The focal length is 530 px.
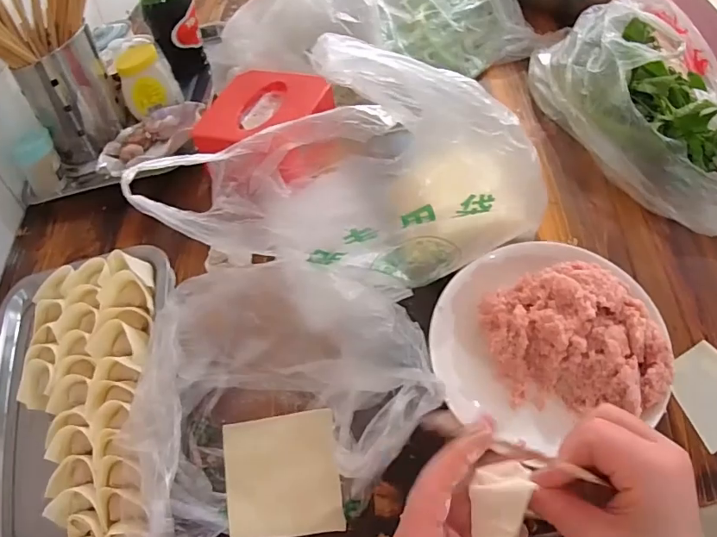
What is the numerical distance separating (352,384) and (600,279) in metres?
0.209

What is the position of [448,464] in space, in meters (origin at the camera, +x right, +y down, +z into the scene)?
(0.048, 0.106, 0.271)

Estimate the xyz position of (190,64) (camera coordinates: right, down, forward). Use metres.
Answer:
(-0.244, -0.297, 0.696)

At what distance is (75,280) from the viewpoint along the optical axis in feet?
1.517

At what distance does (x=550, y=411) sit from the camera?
1.260 feet

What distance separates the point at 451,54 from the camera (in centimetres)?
60.3

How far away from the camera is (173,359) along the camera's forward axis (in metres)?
0.362

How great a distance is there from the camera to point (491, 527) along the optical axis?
0.812 ft

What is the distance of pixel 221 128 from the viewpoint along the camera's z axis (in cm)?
50.7

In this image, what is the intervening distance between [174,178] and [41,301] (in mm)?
204

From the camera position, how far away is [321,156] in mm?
511

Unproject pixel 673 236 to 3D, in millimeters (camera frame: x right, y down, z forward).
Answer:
(323, -42, 479)

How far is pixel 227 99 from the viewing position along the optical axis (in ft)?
1.776

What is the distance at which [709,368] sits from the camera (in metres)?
0.388

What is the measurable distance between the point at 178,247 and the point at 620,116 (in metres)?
0.461
